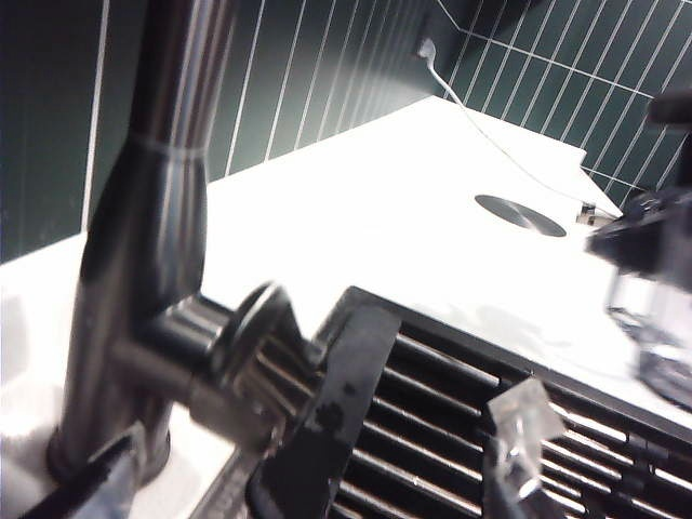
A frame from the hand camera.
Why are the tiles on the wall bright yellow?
The wall tiles are dark green, not yellow.
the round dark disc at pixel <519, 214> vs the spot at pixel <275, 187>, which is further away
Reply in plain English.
the round dark disc at pixel <519, 214>
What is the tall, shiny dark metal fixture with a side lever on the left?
Faucet
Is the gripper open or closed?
It looks open
